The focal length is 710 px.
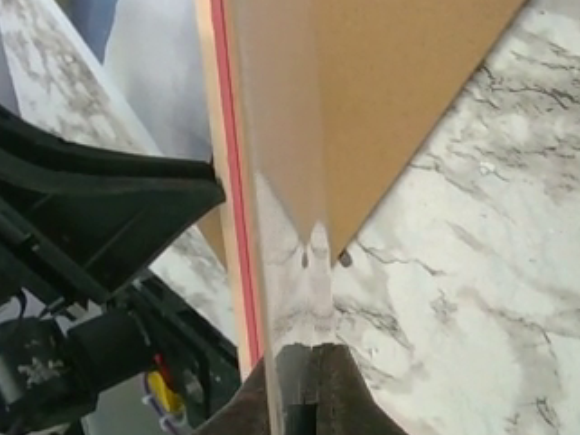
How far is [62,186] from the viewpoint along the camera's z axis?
35.1cm

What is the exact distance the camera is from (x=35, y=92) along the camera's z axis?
0.679 m

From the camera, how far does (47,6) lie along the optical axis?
1.871ft

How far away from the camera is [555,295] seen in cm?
25.4

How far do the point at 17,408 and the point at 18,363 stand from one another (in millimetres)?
34

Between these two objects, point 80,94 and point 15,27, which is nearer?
point 80,94

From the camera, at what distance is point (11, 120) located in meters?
0.377

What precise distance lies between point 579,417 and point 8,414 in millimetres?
432

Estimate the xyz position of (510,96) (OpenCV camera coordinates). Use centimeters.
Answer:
(7.6, -4.2, 24.3)

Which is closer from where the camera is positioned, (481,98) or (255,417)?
(255,417)

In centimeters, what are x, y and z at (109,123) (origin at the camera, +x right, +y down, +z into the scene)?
(-13.6, -7.0, 55.6)

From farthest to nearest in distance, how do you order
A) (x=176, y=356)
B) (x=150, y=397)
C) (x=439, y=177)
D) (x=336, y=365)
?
1. (x=150, y=397)
2. (x=176, y=356)
3. (x=439, y=177)
4. (x=336, y=365)

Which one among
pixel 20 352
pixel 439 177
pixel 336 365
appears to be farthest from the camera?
pixel 20 352

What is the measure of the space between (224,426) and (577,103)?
174 mm

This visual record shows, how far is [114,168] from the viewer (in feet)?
1.252

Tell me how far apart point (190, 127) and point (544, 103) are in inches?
9.84

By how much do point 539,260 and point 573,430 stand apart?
73 mm

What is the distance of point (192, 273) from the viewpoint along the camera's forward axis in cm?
52.6

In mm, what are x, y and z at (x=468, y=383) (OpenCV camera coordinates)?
(81, 75, 311)

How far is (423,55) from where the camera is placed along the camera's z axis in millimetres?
265

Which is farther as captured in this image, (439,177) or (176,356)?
(176,356)

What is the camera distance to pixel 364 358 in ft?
1.232

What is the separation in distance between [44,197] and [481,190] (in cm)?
20.8
